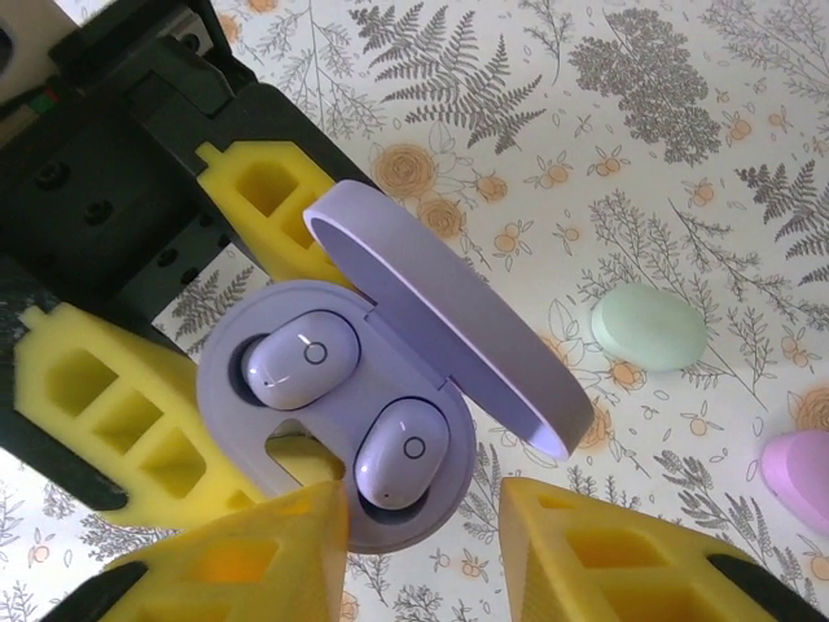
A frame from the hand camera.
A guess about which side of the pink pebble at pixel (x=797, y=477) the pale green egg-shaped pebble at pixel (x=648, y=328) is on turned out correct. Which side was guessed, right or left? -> left
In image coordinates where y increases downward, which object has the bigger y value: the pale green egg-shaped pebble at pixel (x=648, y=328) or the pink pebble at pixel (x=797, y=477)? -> the pink pebble
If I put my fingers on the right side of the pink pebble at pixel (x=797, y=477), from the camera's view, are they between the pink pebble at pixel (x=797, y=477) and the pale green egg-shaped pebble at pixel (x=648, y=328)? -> no
